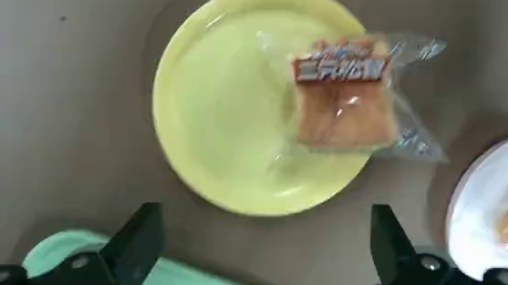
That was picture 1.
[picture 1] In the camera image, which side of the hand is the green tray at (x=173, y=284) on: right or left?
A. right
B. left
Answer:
B
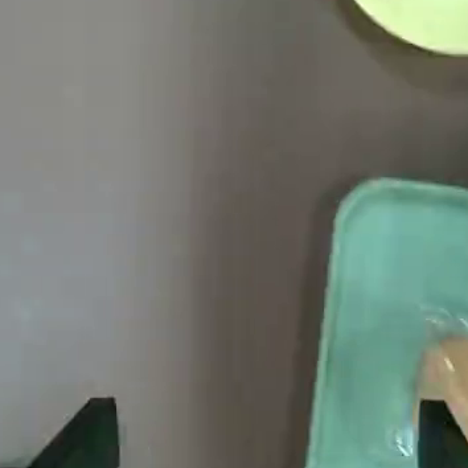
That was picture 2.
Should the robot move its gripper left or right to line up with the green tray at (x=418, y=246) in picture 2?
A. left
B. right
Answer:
B
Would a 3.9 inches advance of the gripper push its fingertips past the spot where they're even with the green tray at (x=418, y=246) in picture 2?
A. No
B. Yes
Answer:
A
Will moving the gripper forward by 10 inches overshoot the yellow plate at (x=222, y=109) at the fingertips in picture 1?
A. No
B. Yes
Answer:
B
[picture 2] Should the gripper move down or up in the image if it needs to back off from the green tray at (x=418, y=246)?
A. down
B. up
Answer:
A
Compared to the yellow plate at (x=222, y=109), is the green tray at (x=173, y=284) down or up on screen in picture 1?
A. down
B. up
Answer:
A
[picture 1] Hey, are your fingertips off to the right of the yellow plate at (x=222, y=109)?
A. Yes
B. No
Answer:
A
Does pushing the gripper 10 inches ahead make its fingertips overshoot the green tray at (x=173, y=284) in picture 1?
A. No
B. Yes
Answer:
B
